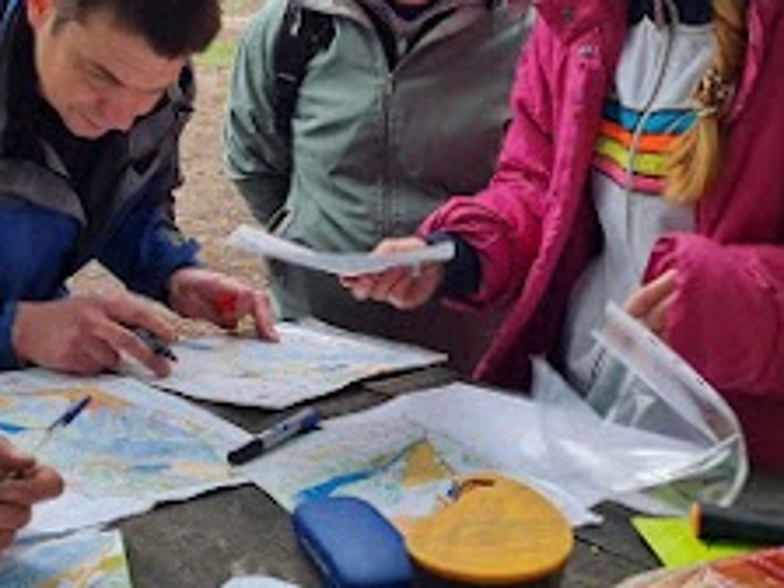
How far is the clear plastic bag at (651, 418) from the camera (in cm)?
150.3
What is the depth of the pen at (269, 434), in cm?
156.6
